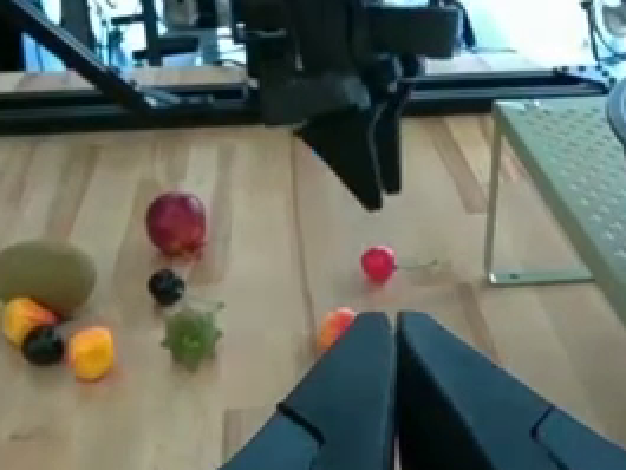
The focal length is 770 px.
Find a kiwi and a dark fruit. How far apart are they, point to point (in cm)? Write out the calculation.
Kiwi: at (43, 272), depth ~ 51.1 cm
Dark fruit: at (164, 284), depth ~ 53.2 cm
Offset across the image ~ 7.6 cm
Depth offset = 53.2 - 51.1 = 2.1 cm
Distance = sqrt(offset across the image**2 + depth offset**2) = sqrt(7.6**2 + 2.1**2) = 7.9 cm
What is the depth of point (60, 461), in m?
0.420
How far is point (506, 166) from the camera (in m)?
0.718
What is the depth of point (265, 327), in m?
0.520
